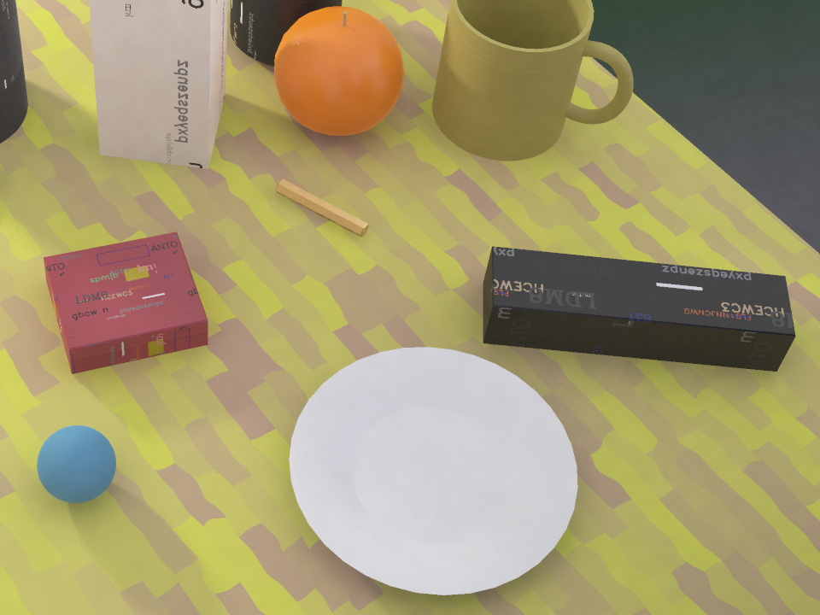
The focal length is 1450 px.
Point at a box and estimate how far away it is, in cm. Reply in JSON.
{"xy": [125, 301], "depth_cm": 80.8}
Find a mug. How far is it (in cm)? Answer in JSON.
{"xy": [516, 83], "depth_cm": 89.2}
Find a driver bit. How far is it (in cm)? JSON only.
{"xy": [322, 207], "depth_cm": 89.0}
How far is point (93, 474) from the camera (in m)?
0.729
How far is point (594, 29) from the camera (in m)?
2.393
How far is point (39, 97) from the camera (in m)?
0.932
